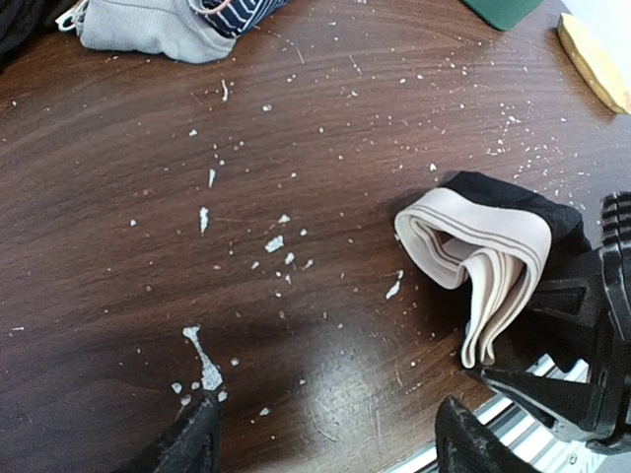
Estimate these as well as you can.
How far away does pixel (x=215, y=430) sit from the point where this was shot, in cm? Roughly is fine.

8

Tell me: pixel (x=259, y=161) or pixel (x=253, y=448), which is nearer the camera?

pixel (x=253, y=448)

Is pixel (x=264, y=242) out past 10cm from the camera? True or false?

true

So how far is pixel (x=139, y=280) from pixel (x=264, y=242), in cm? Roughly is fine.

6

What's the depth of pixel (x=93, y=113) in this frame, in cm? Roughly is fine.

15

